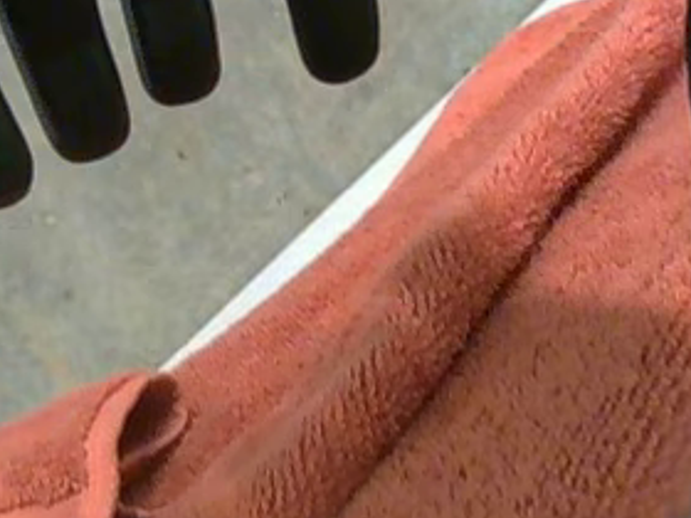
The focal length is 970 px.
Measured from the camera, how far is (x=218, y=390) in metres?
0.250

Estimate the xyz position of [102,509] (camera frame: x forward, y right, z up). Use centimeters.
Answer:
(20.4, -5.2, -5.4)

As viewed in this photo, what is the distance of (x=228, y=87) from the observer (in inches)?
18.36

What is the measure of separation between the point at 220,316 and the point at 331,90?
12.4cm

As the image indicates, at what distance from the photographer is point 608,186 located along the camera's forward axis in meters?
0.196

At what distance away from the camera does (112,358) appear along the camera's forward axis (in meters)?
0.461

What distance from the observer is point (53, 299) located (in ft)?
1.482

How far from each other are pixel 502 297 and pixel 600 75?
0.060 metres

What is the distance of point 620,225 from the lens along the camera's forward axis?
0.184 m

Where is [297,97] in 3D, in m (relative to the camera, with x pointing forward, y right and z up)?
(0.476, -0.024, 0.078)

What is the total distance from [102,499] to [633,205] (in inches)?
4.94

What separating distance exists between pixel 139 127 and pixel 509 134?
0.922ft

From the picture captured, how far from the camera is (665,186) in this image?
18.7 cm

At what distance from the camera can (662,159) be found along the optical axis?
7.68 inches

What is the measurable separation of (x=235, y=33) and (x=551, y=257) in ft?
1.024

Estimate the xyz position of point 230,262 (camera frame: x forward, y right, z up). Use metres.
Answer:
(0.474, -0.056, -0.002)

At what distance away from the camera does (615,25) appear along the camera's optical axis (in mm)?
222
